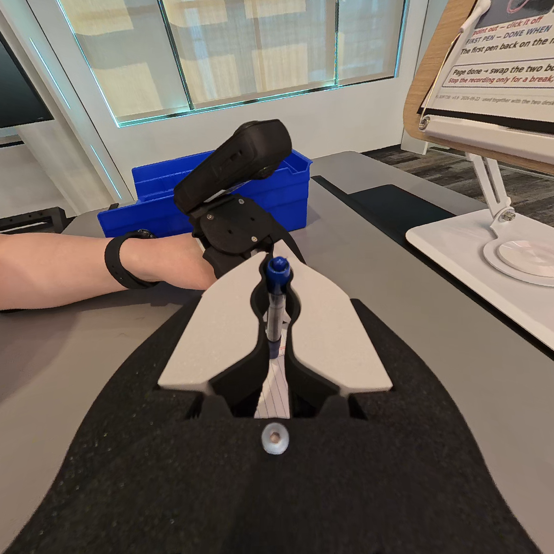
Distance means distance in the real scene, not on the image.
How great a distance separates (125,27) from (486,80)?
2.85 meters

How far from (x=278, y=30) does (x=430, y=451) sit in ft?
10.19

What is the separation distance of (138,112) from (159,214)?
265.9 cm

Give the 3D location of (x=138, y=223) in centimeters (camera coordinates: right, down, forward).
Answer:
(-17.9, -6.9, 29.9)

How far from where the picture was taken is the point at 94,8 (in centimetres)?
177.2

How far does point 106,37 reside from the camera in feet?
6.14

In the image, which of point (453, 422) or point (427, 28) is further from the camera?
point (427, 28)

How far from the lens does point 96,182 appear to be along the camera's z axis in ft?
7.22

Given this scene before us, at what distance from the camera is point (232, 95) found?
231.6 centimetres

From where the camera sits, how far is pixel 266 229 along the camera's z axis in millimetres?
222

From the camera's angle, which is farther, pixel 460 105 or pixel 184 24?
pixel 184 24

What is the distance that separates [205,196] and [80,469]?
174 millimetres

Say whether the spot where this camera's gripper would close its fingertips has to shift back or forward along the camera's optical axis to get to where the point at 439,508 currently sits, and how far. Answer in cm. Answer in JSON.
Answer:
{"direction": "back", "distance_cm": 10.2}

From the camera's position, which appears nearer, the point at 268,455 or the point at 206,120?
the point at 268,455

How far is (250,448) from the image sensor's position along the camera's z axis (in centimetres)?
4.7

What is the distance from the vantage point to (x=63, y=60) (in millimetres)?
1842

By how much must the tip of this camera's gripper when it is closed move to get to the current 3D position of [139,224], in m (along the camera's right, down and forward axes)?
(-0.177, -0.058, 0.158)

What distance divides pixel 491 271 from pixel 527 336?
81mm

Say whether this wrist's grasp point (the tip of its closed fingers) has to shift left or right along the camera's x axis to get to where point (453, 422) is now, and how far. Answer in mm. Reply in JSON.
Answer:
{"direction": "right", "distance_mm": 43}

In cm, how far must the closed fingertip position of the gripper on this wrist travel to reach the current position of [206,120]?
277.5

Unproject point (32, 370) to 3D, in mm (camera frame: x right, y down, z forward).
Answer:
(-253, 96, 240)

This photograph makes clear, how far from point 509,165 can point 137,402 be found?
129.79 inches

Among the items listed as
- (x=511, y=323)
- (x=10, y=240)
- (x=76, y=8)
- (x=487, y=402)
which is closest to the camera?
(x=487, y=402)

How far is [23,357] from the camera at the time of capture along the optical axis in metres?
0.26

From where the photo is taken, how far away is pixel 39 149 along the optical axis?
1872 mm

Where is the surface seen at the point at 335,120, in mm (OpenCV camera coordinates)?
(663, -1789, 2651)

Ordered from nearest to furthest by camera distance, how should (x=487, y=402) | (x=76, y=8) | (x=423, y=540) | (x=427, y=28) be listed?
(x=423, y=540)
(x=487, y=402)
(x=76, y=8)
(x=427, y=28)
